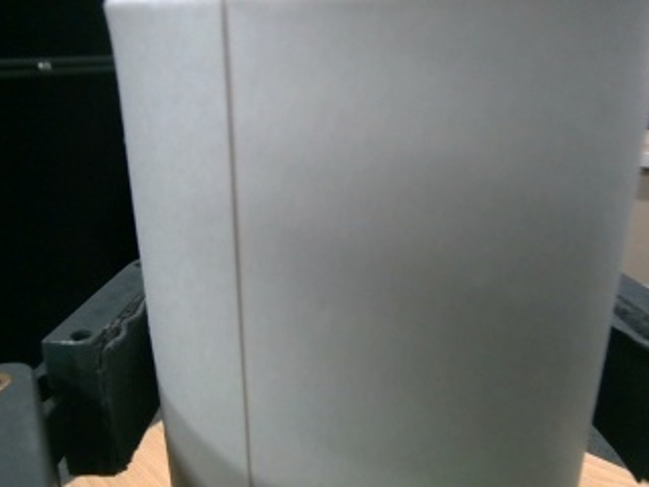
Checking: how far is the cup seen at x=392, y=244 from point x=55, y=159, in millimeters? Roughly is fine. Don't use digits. one thousand two hundred sixty-six millimetres
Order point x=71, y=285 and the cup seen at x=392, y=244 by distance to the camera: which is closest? the cup seen at x=392, y=244
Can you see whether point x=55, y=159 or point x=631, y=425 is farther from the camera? point x=55, y=159
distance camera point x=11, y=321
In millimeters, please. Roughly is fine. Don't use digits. one thousand one hundred four millimetres
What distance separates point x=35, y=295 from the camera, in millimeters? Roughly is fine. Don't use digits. one thousand one hundred thirty-four millimetres
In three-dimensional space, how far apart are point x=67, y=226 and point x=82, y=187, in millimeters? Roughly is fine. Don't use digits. one hundred eight millimetres
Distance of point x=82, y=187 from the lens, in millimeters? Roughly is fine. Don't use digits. one thousand one hundred fifty-six millimetres
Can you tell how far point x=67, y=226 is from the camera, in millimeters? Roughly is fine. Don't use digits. one thousand one hundred fifty-three millimetres
